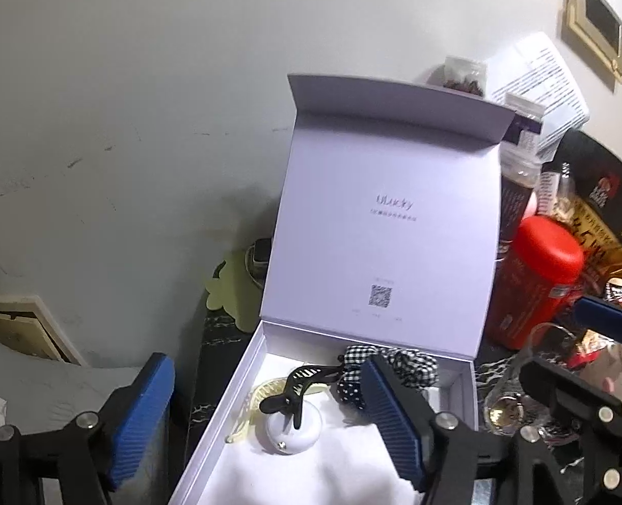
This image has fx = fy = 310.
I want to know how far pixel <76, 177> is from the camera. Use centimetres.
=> 37.5
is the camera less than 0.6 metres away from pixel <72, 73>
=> yes
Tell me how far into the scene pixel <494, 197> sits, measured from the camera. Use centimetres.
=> 27.9
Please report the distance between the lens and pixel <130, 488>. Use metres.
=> 0.381
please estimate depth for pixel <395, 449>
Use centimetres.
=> 7.7
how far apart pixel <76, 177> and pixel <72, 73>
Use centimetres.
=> 16.7
